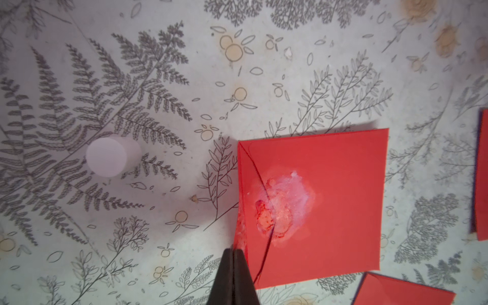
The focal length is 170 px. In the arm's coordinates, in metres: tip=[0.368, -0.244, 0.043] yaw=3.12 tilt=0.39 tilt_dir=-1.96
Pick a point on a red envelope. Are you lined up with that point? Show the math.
Red envelope: at (312, 180)
Where the gripper would land: (234, 237)
Error right in the picture: about 0.055 m
Error up in the picture: about 0.033 m
Picture right, in the arm's axes = (cos(yaw), sin(yaw)) = (cos(3.12), sin(3.12)) = (-1.000, 0.022)
Picture up, in the arm's axes = (-sin(yaw), cos(yaw)) = (-0.022, -1.000)
Move = error right * picture right + error up * picture up = 0.055 * (-1.000, 0.022) + 0.033 * (-0.022, -1.000) = (-0.056, -0.032) m
Target = tip + move = (0.368, -0.244) + (-0.056, -0.032) = (0.312, -0.276) m
Distance to move = sqrt((-0.056)^2 + (-0.032)^2) = 0.064 m
Lined up (within 0.02 m)? 0.064 >= 0.02, so no
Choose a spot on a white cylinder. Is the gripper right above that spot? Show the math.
White cylinder: at (114, 154)
Where the gripper would land: (234, 237)
Error right in the picture: about -0.063 m
Error up in the picture: about 0.054 m
Picture right, in the arm's axes = (cos(yaw), sin(yaw)) = (cos(3.12), sin(3.12)) = (-1.000, 0.022)
Picture up, in the arm's axes = (-sin(yaw), cos(yaw)) = (-0.022, -1.000)
Move = error right * picture right + error up * picture up = -0.063 * (-1.000, 0.022) + 0.054 * (-0.022, -1.000) = (0.062, -0.055) m
Target = tip + move = (0.368, -0.244) + (0.062, -0.055) = (0.430, -0.299) m
Distance to move = sqrt(0.062^2 + (-0.055)^2) = 0.083 m
Lined up (within 0.02 m)? 0.083 >= 0.02, so no
